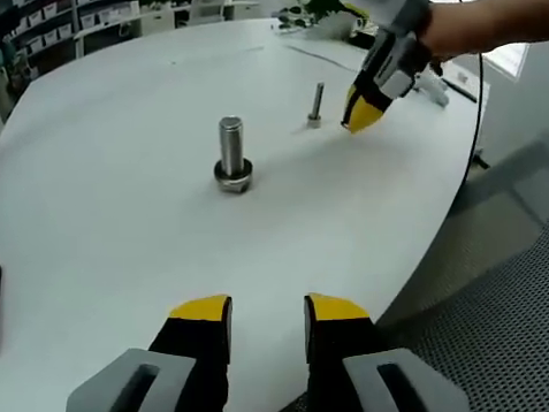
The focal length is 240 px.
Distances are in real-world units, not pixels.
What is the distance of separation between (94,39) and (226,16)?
303.5 centimetres

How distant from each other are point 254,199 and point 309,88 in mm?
283

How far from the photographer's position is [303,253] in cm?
19.2

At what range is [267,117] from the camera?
0.32 m

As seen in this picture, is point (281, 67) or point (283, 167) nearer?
point (283, 167)

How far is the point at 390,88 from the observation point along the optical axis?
0.635ft

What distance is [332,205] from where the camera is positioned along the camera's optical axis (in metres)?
0.23

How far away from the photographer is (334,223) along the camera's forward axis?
0.21 m

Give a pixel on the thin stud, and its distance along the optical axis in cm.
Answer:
(317, 104), 28.7 cm

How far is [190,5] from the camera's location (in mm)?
2193

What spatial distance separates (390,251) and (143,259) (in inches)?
8.28

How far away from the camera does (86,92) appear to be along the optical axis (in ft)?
1.23

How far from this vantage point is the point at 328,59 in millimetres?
551

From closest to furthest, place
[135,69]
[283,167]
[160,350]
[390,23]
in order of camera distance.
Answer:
1. [160,350]
2. [390,23]
3. [283,167]
4. [135,69]

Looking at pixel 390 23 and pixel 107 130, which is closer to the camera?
pixel 390 23

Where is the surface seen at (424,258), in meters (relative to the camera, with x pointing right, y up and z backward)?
(0.140, -0.051, -0.194)

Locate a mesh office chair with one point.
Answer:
(526, 288)

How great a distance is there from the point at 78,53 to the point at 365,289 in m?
3.85

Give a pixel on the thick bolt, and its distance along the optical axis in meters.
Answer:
(231,153), 0.197 meters

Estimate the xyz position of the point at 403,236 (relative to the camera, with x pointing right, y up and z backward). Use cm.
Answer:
(12.3, -3.1, -20.9)
